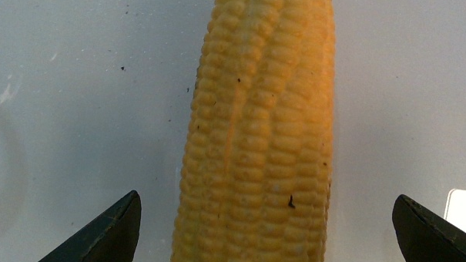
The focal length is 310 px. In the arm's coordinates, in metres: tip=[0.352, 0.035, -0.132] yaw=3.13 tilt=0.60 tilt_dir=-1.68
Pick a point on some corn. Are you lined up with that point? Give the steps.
Corn: pixel (256, 156)
Going straight down, the gripper lands at: (265, 204)
Gap right in the image ≈ -0.005 m
Gap up in the image ≈ 0.016 m
Image right, in the arm's axes = (cos(yaw), sin(yaw)) = (cos(3.13), sin(3.13)) = (-1.000, 0.012)
Image up, in the arm's axes = (-sin(yaw), cos(yaw)) = (-0.012, -1.000)
Move = gap right × image right + gap up × image up = -0.005 × (-1.000, 0.012) + 0.016 × (-0.012, -1.000) = (0.005, -0.016) m
Target = tip + move = (0.352, 0.035) + (0.005, -0.016) = (0.357, 0.019) m
Distance to move = √(0.005² + (-0.016)²) = 0.017 m
Lined up (within 0.02 m)? 0.017 < 0.02, so yes
